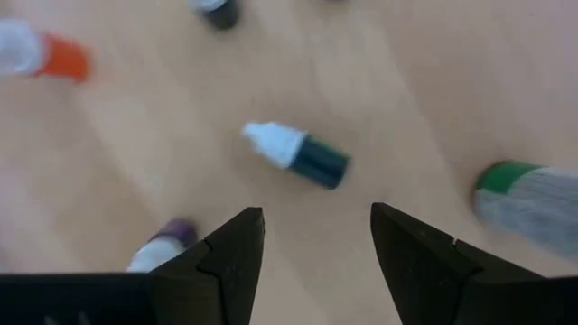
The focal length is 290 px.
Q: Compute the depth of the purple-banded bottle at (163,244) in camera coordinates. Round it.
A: 13 cm
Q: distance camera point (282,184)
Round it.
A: 15 cm
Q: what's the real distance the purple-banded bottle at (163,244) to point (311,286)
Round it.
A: 8 cm
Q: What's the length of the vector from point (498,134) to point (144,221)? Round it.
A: 19 cm
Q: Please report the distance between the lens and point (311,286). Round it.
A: 16 cm
